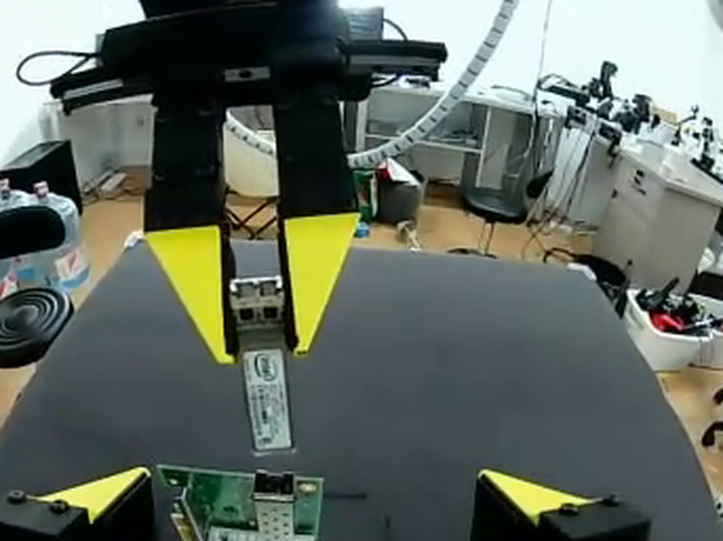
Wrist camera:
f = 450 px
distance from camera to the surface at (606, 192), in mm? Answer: About 2097 mm.
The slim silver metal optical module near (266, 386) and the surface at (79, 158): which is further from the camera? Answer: The surface at (79, 158).
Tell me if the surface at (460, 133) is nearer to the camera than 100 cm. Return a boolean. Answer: False
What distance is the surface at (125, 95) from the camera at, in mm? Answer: About 132 mm.
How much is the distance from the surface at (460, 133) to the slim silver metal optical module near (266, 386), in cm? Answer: About 276.7 cm.
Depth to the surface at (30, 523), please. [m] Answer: About 0.051 m.
